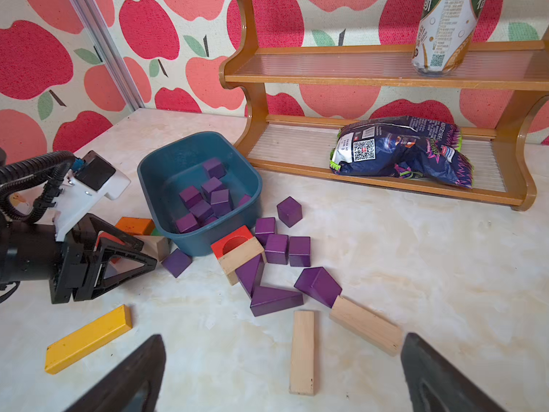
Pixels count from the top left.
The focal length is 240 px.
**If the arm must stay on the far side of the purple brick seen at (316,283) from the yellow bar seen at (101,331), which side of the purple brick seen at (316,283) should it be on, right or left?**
Right.

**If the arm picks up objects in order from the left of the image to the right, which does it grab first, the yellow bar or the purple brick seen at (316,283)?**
The yellow bar.

